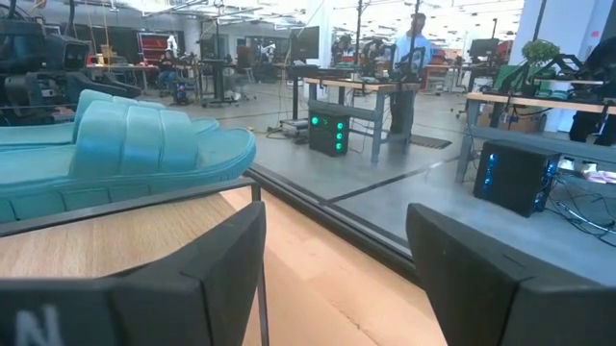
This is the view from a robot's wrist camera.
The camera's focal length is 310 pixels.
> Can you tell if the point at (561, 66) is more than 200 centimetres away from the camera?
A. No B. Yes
B. Yes
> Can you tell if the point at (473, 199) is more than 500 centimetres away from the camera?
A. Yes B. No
B. No
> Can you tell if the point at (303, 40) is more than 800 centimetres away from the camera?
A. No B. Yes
A. No
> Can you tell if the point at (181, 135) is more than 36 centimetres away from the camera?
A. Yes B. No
B. No
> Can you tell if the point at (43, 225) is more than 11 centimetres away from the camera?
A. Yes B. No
A. Yes
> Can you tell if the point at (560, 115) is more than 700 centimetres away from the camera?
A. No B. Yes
A. No
